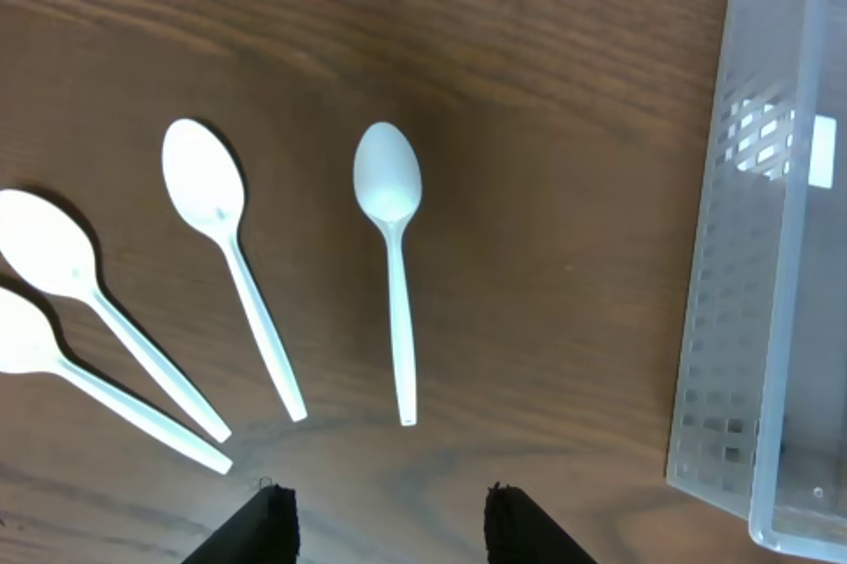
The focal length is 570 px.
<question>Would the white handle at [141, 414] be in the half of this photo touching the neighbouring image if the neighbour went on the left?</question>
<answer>yes</answer>
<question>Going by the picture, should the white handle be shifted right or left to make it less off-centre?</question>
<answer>right</answer>
